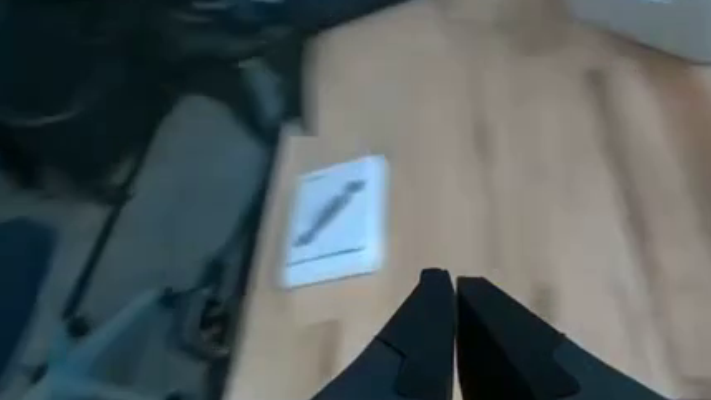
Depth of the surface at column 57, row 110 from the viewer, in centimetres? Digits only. 222.9
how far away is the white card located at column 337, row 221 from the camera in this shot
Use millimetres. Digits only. 465
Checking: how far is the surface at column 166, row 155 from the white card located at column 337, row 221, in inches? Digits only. 84.3
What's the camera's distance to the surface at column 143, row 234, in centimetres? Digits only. 213.6
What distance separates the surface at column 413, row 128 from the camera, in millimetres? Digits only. 519
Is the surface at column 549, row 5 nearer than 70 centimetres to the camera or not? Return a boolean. true
